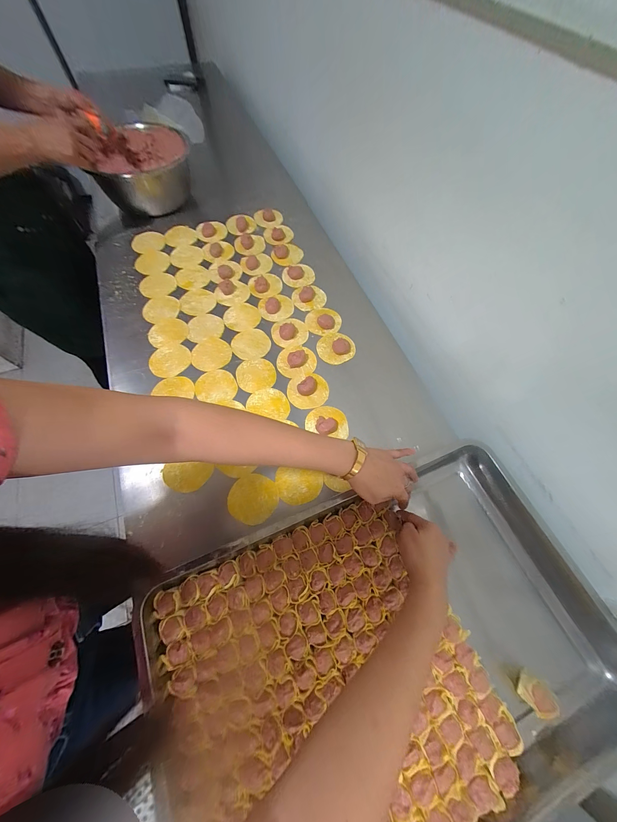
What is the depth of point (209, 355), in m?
0.577
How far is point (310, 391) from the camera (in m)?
0.525
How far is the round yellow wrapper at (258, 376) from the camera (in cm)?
56.1
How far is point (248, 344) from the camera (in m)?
0.591
